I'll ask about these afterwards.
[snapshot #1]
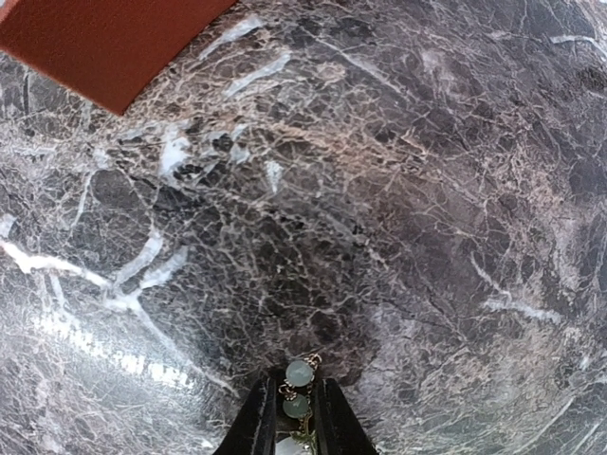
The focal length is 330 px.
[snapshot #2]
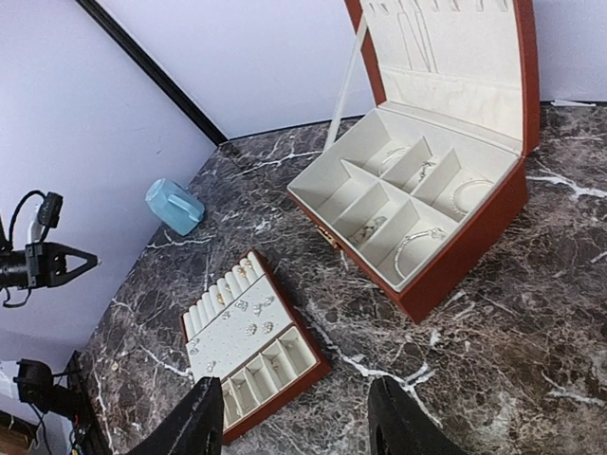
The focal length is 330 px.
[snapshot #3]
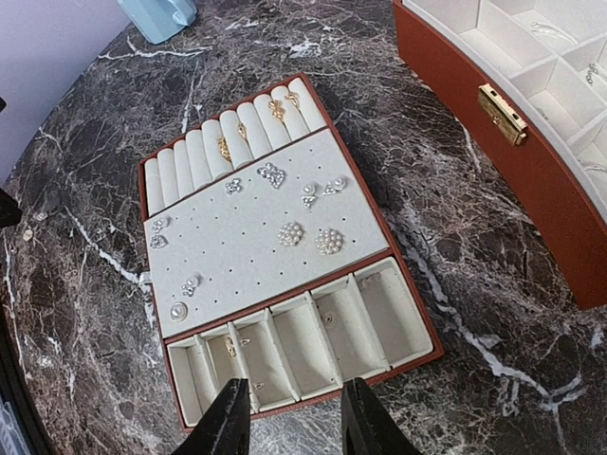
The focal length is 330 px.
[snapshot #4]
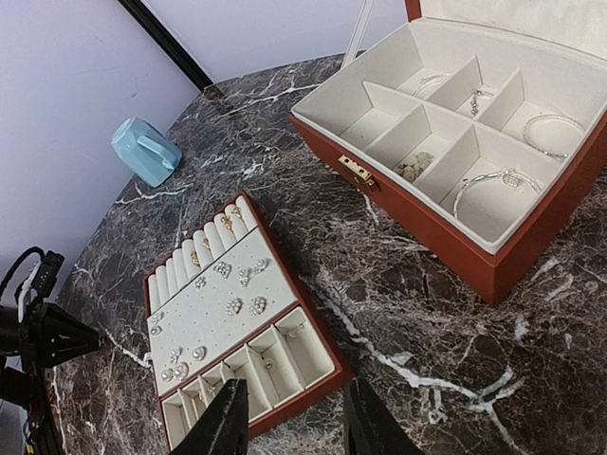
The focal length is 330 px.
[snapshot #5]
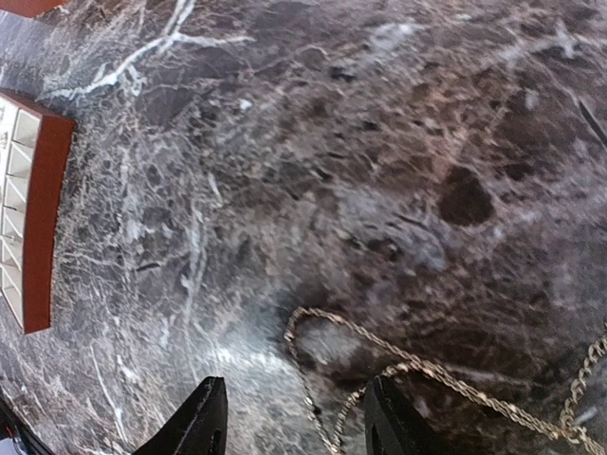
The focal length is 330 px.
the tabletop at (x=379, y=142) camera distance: 9.1 cm.
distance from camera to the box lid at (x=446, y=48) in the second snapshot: 26.6 cm.
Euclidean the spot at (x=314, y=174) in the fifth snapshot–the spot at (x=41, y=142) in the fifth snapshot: 16.1 cm.
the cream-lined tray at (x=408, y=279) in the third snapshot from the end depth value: 15.7 cm.
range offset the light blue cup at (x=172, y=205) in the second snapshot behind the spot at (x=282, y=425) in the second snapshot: 32.7 cm.
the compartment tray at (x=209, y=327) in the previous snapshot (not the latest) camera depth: 24.7 cm.
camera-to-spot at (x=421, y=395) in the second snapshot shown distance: 23.1 cm.
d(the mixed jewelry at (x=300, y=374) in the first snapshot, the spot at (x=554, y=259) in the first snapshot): 10.5 cm.
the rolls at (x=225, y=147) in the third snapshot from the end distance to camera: 22.3 cm.
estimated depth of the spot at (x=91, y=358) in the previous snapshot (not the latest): 35.7 cm.
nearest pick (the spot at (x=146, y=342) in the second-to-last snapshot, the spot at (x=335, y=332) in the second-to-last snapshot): The spot at (x=335, y=332) in the second-to-last snapshot.
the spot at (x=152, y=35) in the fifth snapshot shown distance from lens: 12.9 cm.
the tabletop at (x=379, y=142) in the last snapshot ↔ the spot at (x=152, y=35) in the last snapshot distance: 12.2 cm.
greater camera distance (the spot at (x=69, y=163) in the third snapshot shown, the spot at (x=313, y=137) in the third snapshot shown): The spot at (x=69, y=163) in the third snapshot shown.
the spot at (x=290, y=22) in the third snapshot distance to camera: 29.2 cm.
